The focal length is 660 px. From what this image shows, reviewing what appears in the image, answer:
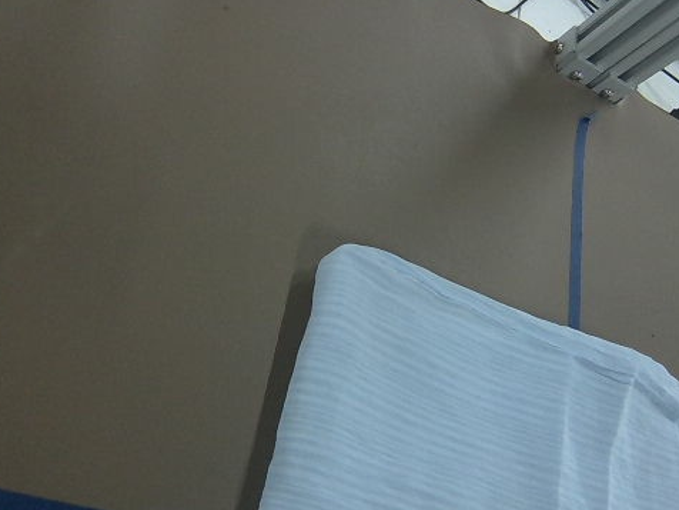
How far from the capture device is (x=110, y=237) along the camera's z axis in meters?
0.32

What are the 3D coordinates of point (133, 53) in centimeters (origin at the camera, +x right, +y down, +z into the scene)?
(-11.1, -10.8, 36.0)

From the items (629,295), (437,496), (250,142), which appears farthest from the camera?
(629,295)

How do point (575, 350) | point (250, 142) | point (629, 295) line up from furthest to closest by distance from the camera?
point (629, 295) → point (575, 350) → point (250, 142)

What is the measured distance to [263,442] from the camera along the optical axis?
32.4 centimetres

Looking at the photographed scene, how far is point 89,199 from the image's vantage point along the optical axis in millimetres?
325

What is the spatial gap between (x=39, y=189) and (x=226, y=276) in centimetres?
9.6

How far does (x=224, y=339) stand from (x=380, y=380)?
0.09 m

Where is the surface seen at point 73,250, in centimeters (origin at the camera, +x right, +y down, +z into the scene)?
(-12.3, -0.2, 31.4)

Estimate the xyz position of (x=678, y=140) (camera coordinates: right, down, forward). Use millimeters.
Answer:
(292, -98, 559)

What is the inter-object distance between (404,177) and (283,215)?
89 mm

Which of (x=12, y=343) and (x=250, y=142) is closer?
(x=12, y=343)

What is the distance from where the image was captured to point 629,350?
17.72 inches

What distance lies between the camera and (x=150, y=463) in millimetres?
298

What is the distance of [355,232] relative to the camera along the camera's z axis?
0.39 meters

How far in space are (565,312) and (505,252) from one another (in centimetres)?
5.8

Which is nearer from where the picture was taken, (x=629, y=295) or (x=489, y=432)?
(x=489, y=432)

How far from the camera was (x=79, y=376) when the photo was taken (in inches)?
11.71

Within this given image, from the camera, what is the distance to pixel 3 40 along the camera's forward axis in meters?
0.33

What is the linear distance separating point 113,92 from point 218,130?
0.187ft

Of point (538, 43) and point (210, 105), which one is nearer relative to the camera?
point (210, 105)

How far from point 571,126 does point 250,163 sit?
0.27 meters

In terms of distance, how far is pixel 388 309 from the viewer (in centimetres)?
37.7
